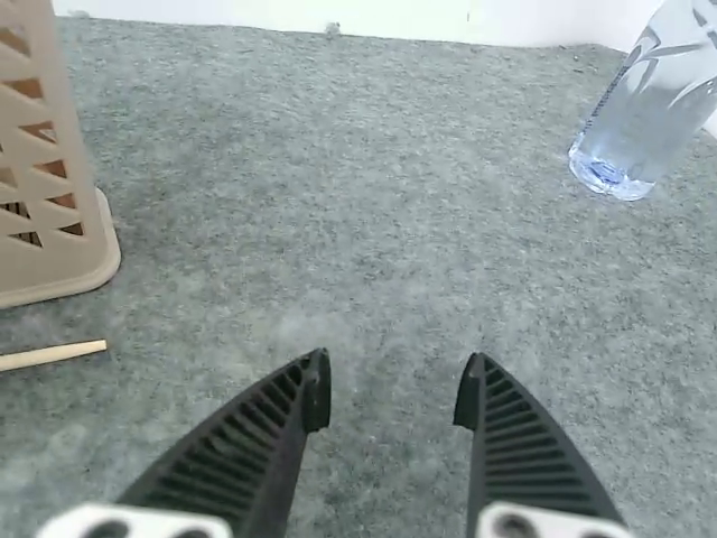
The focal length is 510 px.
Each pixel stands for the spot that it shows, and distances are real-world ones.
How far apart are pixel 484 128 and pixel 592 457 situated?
197 millimetres

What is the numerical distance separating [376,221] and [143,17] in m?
0.22

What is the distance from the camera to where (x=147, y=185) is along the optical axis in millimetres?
244

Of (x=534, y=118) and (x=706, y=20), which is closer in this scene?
(x=706, y=20)

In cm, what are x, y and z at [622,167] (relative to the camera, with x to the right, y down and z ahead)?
(14.5, -5.3, 27.5)

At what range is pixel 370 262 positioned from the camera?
0.767 ft

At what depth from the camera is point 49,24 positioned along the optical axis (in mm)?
135

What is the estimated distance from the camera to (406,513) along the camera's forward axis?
0.17 m

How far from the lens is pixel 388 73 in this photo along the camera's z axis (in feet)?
1.10

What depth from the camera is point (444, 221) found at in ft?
0.84

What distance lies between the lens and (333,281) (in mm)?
225

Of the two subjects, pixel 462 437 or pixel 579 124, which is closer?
pixel 462 437

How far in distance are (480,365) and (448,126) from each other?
0.715 ft

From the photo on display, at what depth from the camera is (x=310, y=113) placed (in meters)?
0.30

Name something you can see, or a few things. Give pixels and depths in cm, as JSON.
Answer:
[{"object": "basket", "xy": [50, 191], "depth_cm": 16.8}]

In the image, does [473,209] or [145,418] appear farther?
[473,209]

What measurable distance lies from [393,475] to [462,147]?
0.626 feet

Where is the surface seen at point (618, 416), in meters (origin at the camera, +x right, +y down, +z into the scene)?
(0.105, 0.059, 0.201)
